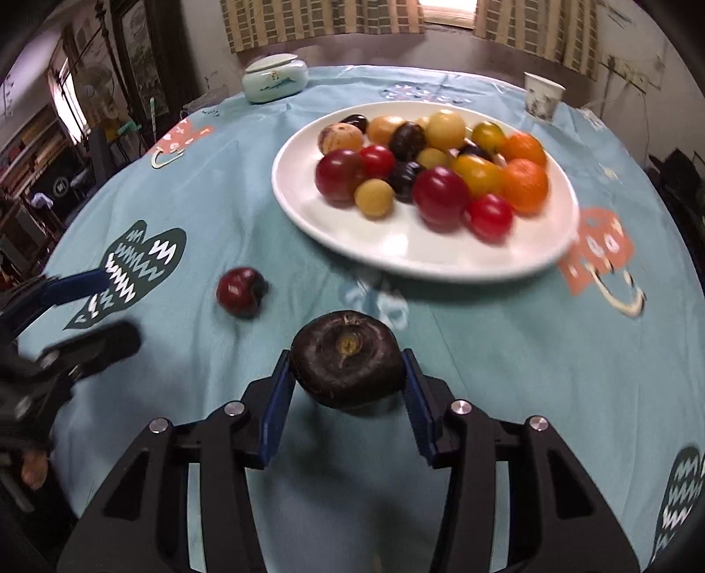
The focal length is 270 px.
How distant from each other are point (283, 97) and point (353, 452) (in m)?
0.56

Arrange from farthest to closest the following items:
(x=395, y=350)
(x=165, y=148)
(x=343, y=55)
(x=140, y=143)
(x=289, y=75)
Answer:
(x=140, y=143) > (x=343, y=55) > (x=289, y=75) > (x=165, y=148) > (x=395, y=350)

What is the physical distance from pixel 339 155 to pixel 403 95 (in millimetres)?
318

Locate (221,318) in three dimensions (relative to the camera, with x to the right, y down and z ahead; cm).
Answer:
(-8.2, 1.9, 16.0)

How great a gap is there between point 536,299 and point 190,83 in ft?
5.99

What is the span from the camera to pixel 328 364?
102mm

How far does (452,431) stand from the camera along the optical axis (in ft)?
0.23

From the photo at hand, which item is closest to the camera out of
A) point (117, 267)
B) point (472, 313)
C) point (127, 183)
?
point (472, 313)

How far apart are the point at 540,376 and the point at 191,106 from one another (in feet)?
3.95

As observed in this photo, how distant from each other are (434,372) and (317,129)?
245 millimetres

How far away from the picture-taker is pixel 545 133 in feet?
0.90

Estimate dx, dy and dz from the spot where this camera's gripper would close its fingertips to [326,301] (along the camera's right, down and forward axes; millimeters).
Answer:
(-15, -29, 33)

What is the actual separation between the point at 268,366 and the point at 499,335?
13.3 cm

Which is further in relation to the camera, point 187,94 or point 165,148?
point 187,94

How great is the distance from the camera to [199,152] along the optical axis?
32.1cm

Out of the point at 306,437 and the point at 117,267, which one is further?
the point at 117,267

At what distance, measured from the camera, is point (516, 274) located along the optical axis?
4.78 inches

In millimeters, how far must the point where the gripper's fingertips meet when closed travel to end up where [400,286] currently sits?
59

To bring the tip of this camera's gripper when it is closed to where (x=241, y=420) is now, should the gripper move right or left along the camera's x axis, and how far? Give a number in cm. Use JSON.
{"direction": "left", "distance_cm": 3.4}

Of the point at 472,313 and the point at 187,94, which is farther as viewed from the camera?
the point at 187,94

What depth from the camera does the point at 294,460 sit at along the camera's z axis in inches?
4.40

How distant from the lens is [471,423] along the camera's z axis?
67mm

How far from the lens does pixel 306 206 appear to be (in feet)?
0.63

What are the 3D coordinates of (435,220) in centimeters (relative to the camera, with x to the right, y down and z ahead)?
(5.6, -4.4, 16.5)

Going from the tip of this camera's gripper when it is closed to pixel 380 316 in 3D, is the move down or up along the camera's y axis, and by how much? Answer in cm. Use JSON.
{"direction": "up", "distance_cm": 2.1}

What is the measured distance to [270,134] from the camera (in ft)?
1.02

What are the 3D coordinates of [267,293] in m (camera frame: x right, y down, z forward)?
(-0.052, 0.003, 0.169)
